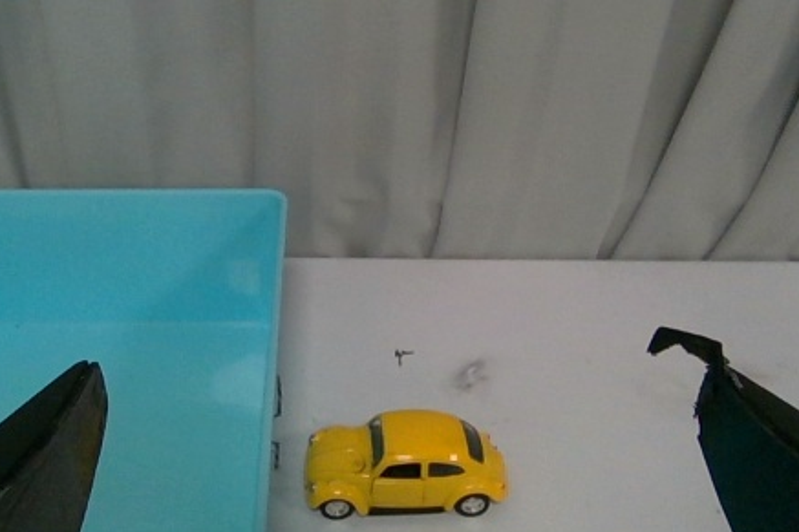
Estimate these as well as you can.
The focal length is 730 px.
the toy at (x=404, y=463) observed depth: 36.3 centimetres
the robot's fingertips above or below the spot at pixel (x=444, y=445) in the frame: Above
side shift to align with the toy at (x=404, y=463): Right: 3.3 centimetres
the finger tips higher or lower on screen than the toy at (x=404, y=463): Higher
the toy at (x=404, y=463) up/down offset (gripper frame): Down: 22.0 centimetres
